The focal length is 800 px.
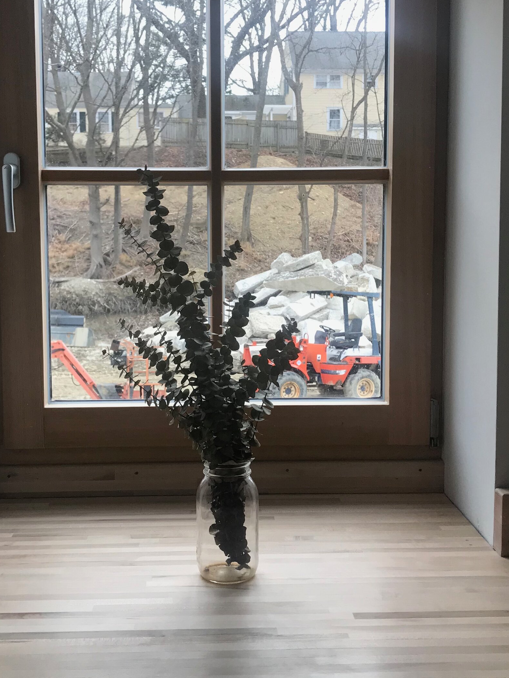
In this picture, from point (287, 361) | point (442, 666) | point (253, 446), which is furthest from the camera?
point (253, 446)

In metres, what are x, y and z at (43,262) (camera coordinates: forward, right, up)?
(1.52, -0.41, 0.15)

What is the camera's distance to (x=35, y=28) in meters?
1.45

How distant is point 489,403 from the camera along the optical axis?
1337mm

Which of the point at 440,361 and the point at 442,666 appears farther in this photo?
the point at 440,361

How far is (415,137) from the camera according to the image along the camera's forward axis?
1522 millimetres

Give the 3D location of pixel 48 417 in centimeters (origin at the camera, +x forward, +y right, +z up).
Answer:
(153, -40, -15)

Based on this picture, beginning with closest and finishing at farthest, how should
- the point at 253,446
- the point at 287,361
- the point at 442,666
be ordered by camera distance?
the point at 442,666, the point at 287,361, the point at 253,446

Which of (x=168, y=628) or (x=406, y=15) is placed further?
(x=406, y=15)

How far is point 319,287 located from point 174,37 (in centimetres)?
55

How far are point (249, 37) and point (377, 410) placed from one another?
2.49 feet

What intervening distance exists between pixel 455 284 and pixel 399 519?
44 centimetres

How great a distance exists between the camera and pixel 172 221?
1.54 meters

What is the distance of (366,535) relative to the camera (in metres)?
1.38

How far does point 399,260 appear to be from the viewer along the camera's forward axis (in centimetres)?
154

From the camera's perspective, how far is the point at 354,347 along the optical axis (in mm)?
1587

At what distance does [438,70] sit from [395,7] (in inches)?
5.6

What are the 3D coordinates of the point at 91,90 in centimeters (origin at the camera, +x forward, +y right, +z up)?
(151, -31, 48)

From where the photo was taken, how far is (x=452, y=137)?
150 cm

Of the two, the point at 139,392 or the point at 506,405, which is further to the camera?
the point at 139,392

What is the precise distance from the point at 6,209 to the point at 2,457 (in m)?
0.48

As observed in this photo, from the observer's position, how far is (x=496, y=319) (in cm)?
129

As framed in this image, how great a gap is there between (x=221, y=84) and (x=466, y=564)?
0.95m
